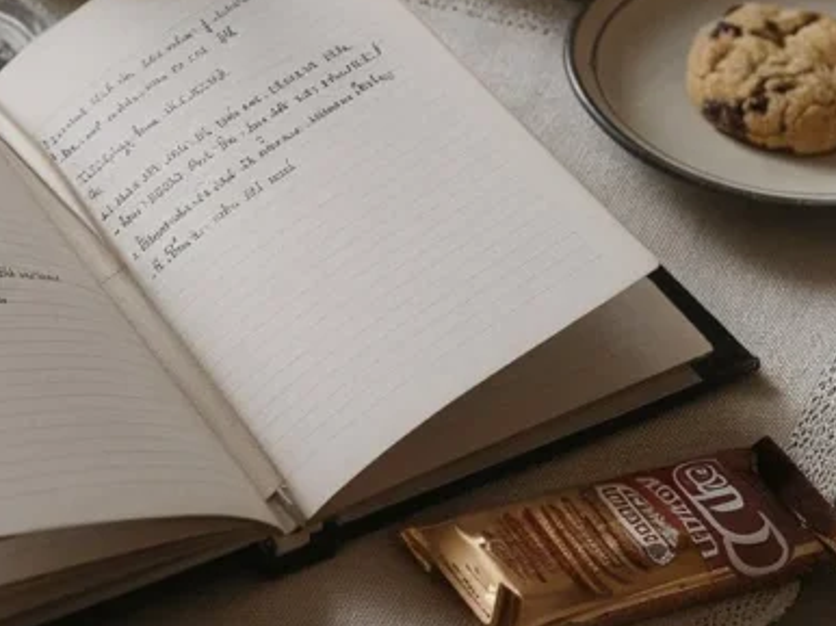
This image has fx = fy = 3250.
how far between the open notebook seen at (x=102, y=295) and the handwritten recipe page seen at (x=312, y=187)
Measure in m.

~0.089 m

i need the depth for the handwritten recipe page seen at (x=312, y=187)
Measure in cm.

Close to 115.6 cm.

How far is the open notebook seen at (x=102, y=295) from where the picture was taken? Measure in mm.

I'd estimate 1120 mm.

